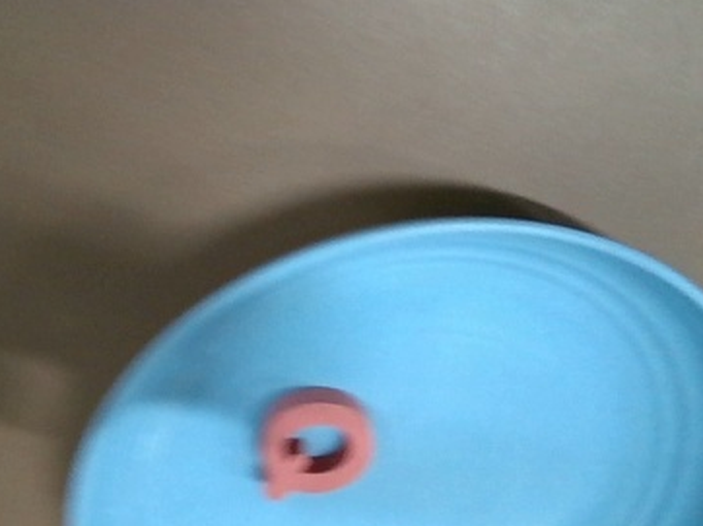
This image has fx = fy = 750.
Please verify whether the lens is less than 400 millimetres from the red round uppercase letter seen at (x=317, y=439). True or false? True.
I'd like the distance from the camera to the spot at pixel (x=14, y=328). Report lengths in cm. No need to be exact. About 19 centimetres.
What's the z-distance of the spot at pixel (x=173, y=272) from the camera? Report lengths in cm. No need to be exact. About 19 centimetres.
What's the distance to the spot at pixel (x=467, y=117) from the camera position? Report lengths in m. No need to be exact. About 0.18 metres.
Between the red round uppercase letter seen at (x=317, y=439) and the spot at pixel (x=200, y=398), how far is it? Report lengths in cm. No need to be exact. About 4 centimetres.
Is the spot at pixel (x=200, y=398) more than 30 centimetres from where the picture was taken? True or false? False.
